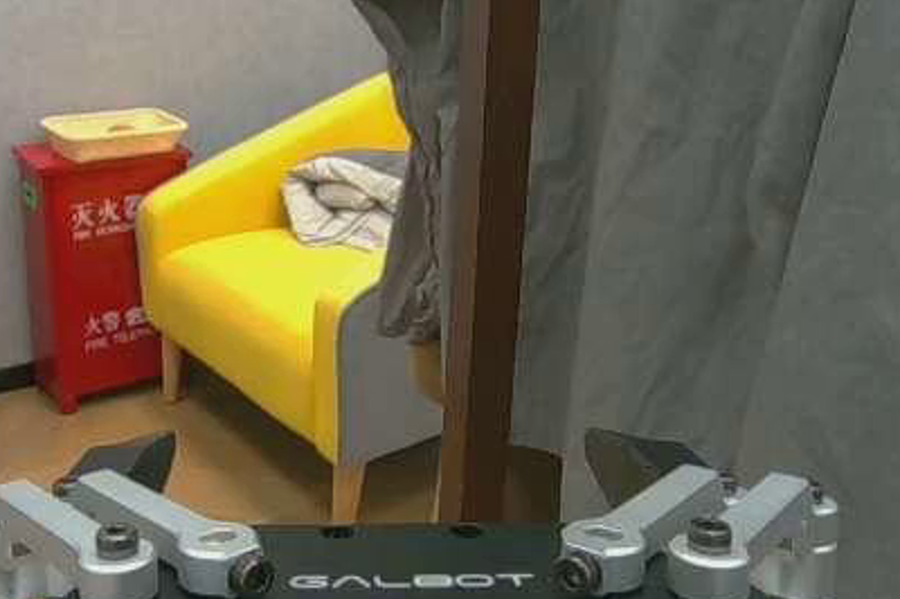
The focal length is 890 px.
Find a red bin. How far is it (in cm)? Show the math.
Position in the image: (95, 343)
Edge pixels: (97, 391), (101, 161)
Apparent span = √((101 − 97)² + (391 − 161)²) = 230 px
Physical span ≈ 52.2 cm
Distance from the camera = focal length × physical span ÷ apparent span = 890 × 52.2 ÷ 230 = 202.0 cm
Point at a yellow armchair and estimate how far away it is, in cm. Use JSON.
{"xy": [275, 311], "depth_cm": 157.6}
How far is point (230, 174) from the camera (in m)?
1.934
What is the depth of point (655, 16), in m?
0.472
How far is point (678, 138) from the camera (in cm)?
47.1
